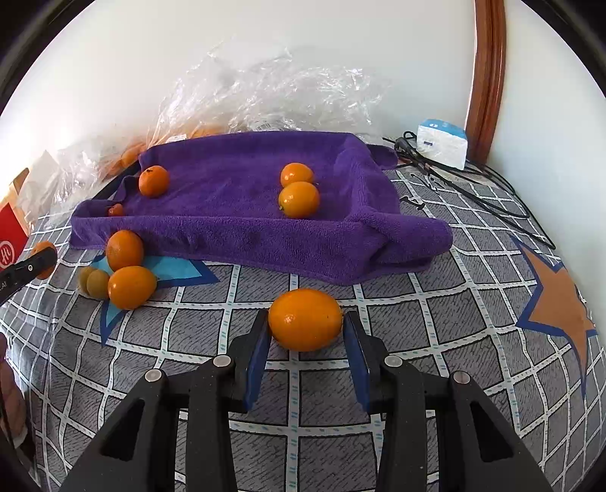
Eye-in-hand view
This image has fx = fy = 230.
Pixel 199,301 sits 148mm from the camera.
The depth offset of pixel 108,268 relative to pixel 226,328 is 32mm.
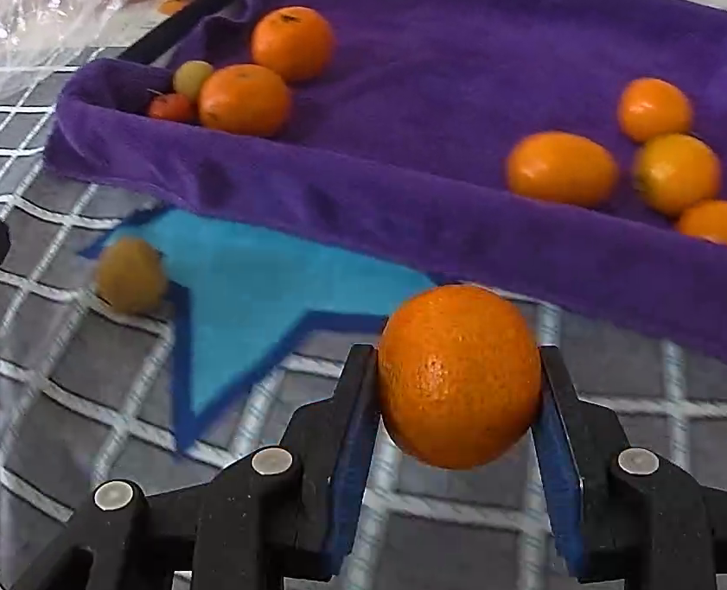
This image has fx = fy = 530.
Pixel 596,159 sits 174mm from the camera.
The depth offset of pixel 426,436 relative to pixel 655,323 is -55mm.
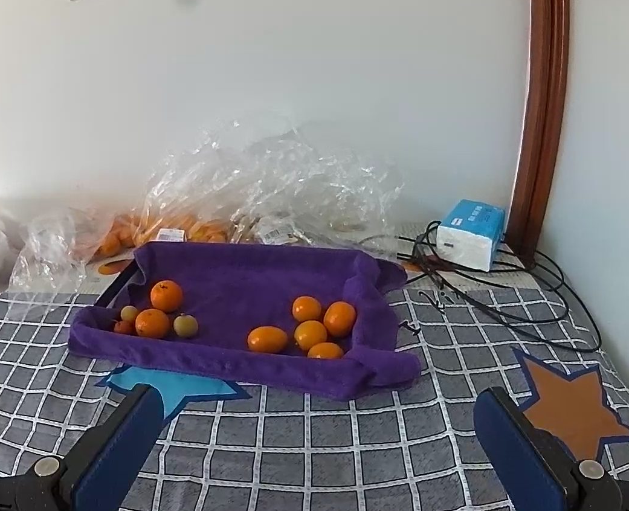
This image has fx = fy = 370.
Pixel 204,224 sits 587mm from the camera.
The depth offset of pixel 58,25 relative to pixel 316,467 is 199mm.
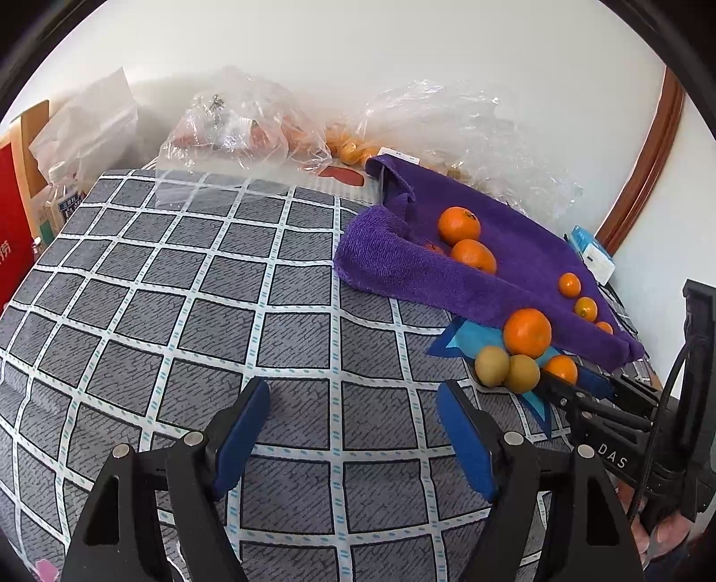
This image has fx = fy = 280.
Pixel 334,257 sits 174mm from the camera.
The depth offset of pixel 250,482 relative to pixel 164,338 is -27mm.
